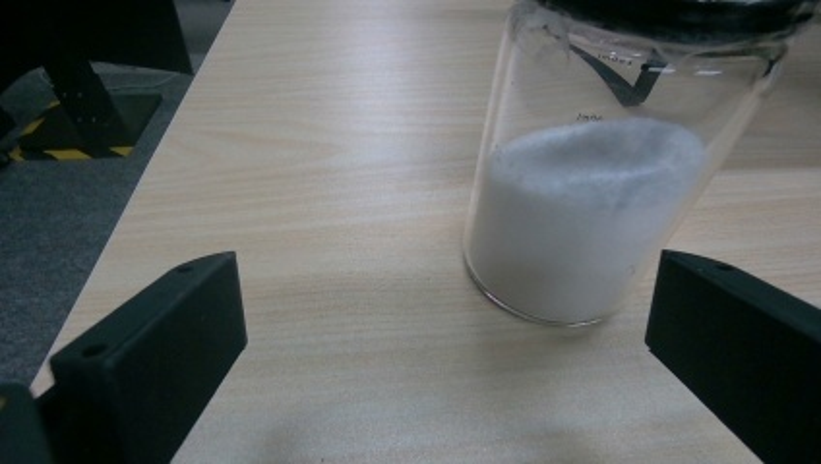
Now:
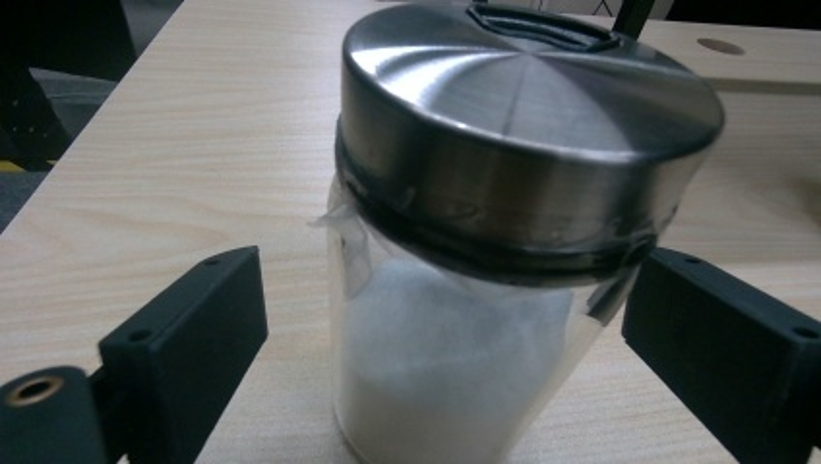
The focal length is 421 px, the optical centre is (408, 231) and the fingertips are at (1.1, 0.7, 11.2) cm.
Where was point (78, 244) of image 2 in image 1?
[219, 155]
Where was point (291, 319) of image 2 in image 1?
[402, 209]
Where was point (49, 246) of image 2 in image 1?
[197, 157]
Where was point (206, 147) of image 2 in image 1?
[304, 84]
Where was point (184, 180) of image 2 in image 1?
[293, 109]
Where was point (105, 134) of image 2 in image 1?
[217, 75]
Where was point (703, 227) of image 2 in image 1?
[779, 139]
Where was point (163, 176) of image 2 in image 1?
[273, 107]
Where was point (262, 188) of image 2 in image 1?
[361, 112]
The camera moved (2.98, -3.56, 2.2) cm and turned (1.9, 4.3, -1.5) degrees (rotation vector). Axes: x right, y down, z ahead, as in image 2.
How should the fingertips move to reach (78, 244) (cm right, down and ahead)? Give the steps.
Same point in image 1: (219, 155)
Lens distortion: small
Without the rotation = (219, 155) rotated by (-1.9, -4.3, 1.5) degrees = (183, 161)
Parallax in x = 183 − 78 = 105 px
Pixels from centre = 183 − 408 = -225 px
Depth = (focal length × move right − pixels from centre × move ahead) ÷ parallax = (421 × 2.98 − (-225) × 2.2) ÷ 105 = (1254.58 − (-495)) ÷ 105 = 1749.58 ÷ 105 = 16.7 cm
Right of the camera ≈ -13.3 cm
Down from the camera ≈ 0.5 cm
Offset = (right, down, depth) − fingertips = (-13.3, 0.5, 16.7) − (1.1, 0.7, 11.2) = (-14.4, -0.2, 5.5) cm
Between the fingers? no
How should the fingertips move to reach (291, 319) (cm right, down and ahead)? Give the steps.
Same point in image 1: (402, 209)
Lens distortion: small
Without the rotation = (402, 209) rotated by (-1.9, -4.3, 1.5) degrees = (371, 222)
Parallax in y = 222 − 319 = -97 px
Pixels from centre = 222 − 231 = -9 px
Depth = (focal length × move down − pixels from centre × move ahead) ÷ parallax = (421 × (-3.56) − (-9) × 2.2) ÷ (-97) = (-1498.76 − (-19.8)) ÷ (-97) = -1478.96 ÷ (-97) = 15.2 cm
Right of the camera = (x − centre x) × depth ÷ focal length = (291 − 408) × 15.2 ÷ 421 = -4.2 cm
Down from the camera = (y − centre y) × depth ÷ focal length = (319 − 231) × 15.2 ÷ 421 = 3.2 cm
Offset = (right, down, depth) − fingertips = (-4.2, 3.2, 15.2) − (1.1, 0.7, 11.2) = (-5.3, 2.5, 4.0) cm
Between the fingers? no
